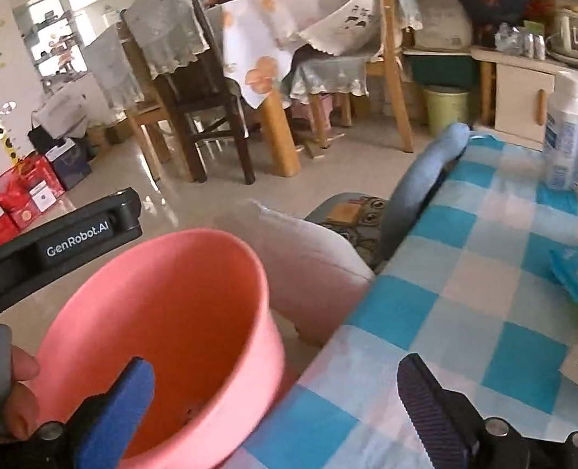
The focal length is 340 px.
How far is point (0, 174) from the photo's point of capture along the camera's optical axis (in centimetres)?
210.1

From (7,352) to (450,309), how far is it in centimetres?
26.7

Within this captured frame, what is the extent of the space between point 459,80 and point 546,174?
3.727ft

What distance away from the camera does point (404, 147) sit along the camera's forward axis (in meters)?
1.36

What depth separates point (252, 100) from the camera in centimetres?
120.4

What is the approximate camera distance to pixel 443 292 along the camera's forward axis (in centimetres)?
23.4

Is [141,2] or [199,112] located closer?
[141,2]

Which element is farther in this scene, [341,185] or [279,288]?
[341,185]

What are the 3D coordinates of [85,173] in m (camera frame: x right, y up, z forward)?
(-1.787, 0.584, 2.562)

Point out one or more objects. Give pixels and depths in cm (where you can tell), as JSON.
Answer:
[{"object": "basin", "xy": [178, 302], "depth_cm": 31.3}, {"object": "checked tablecloth", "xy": [440, 345], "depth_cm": 20.0}, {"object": "white bottle", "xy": [568, 130]}]

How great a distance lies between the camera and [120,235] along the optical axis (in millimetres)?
116

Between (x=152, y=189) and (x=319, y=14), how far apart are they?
1.27 m

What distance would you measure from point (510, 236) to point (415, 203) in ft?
0.36

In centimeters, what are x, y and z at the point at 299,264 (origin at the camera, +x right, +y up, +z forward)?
(1.0, -2.7, 30.9)

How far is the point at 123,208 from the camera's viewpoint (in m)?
0.12

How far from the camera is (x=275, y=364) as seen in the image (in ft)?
0.68

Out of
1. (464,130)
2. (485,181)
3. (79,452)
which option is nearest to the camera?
(79,452)

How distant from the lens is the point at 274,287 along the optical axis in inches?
13.56
